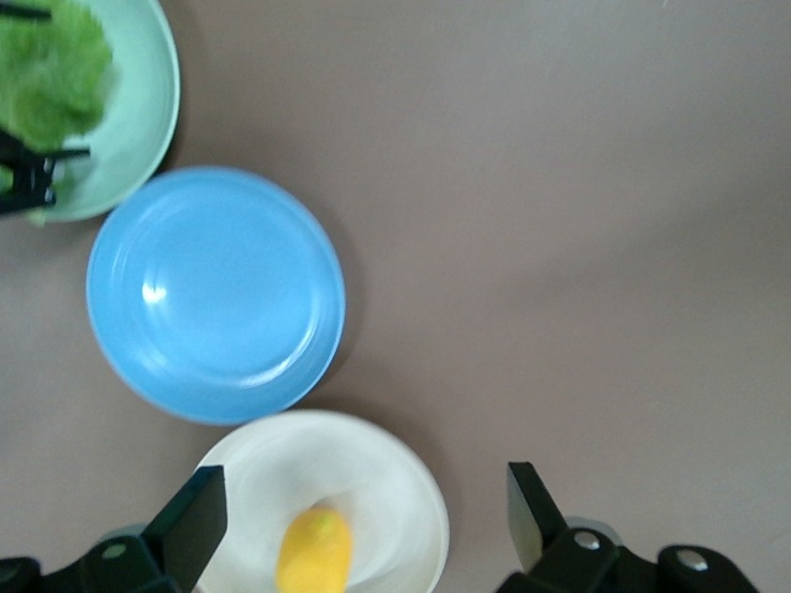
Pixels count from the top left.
To line up with the lettuce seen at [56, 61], should the gripper head left or head right?
Answer:
left
is the lemon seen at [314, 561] too far away for the fingertips if they can only reach 10 centimeters?
Answer:
yes
The lettuce stays where it is. Does the lemon need to move up or down in the image to get there?
Answer:
up
